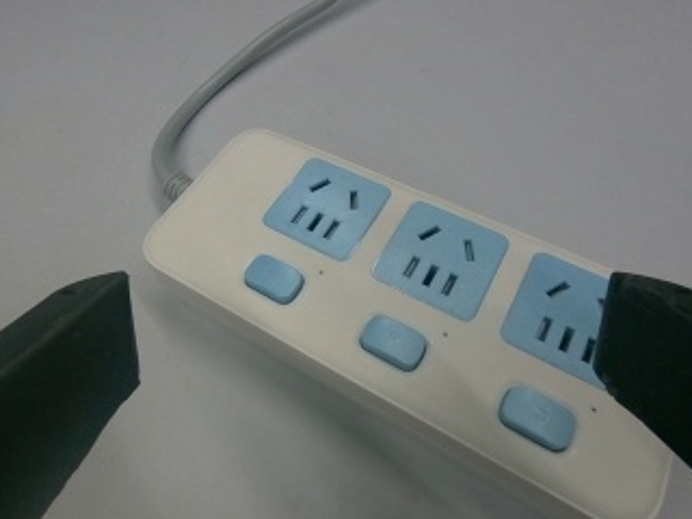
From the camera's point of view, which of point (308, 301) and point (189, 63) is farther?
point (189, 63)

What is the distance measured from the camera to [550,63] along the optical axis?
24.2 cm

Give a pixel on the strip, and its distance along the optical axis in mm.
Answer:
[405,325], 137 mm

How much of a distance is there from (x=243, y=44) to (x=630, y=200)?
20.7 centimetres

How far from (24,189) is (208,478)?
15.9 cm

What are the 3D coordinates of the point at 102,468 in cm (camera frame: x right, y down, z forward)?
(-7.8, 6.7, 14.6)

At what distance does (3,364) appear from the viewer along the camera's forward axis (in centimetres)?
5.8

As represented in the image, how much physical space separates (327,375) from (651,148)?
0.177 meters

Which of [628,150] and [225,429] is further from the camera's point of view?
[628,150]

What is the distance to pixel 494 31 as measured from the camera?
0.844 ft

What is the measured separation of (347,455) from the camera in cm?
14.8

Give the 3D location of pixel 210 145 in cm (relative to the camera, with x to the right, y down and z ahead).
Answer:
(-6.4, -5.4, 21.9)

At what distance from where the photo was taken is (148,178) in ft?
0.687

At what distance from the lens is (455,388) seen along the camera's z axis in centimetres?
13.0

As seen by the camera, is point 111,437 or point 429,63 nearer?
point 111,437

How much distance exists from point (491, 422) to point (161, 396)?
0.350 ft

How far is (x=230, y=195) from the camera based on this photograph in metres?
0.167

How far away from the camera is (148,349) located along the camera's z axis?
167 millimetres
